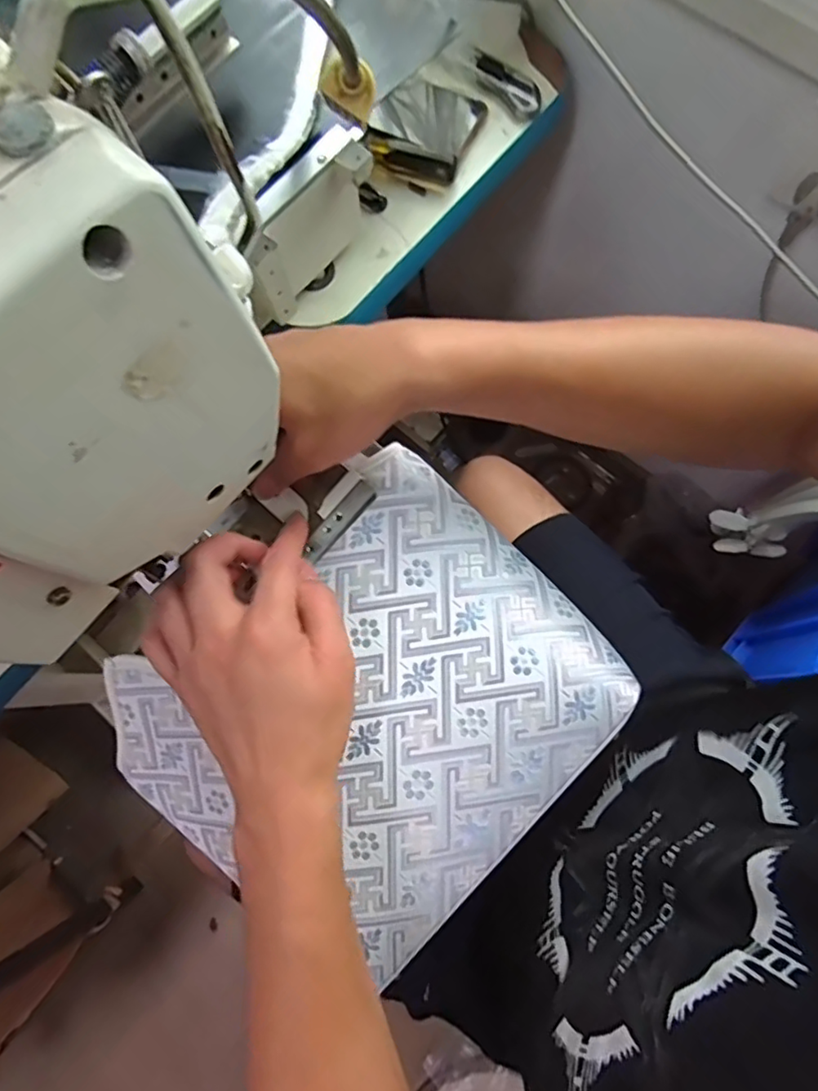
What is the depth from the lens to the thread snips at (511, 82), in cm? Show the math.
Edge pixels: (474, 53), (539, 112)
Physical size across the view ≈ 8.7 cm
Apparent size = √((539 − 474)² + (112 − 53)²) = 88 px
Focal length ≈ 590 px
Distance from the camera = focal length × physical size ÷ apparent size = 590 × 8.7 ÷ 88 = 58.3 cm
